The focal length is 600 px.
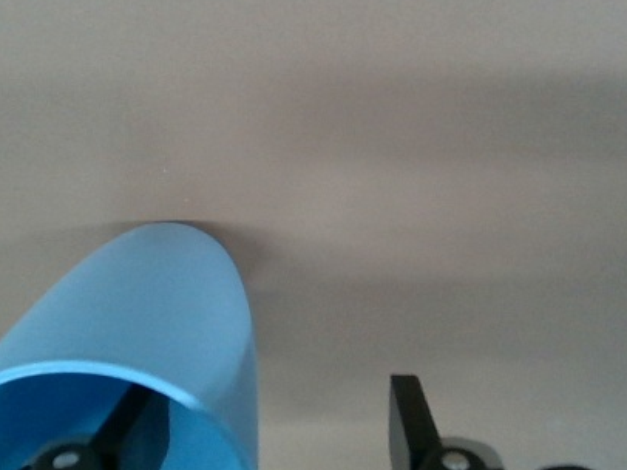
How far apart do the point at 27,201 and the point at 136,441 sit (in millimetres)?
124

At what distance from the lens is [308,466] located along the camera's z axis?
277 mm

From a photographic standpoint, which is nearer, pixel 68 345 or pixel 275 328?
pixel 68 345

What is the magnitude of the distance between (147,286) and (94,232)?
67mm

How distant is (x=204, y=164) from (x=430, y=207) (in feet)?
0.28

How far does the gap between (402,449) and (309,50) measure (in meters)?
0.13

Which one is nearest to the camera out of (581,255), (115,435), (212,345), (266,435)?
(115,435)

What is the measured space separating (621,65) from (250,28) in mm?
130

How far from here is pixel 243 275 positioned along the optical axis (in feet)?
0.78

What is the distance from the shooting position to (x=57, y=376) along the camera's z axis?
0.20 metres

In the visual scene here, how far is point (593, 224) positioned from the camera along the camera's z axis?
22.8 centimetres

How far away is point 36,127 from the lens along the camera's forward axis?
0.21 meters

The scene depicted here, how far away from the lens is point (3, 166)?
217mm

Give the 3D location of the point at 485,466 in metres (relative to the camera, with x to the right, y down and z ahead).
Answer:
(0.033, 0.044, 0.116)

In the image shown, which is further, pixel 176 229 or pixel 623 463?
pixel 623 463

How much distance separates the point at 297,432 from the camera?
0.27m

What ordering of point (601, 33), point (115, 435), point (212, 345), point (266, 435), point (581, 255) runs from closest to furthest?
point (115, 435)
point (212, 345)
point (601, 33)
point (581, 255)
point (266, 435)

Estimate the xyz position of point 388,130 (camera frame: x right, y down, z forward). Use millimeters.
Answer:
(27, -38, 212)

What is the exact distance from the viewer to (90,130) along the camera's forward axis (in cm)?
21.1

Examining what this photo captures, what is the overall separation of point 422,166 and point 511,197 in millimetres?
37

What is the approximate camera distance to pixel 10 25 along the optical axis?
196mm

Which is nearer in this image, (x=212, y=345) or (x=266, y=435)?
(x=212, y=345)

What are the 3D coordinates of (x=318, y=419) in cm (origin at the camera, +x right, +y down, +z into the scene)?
(0.2, 8.0, 26.6)
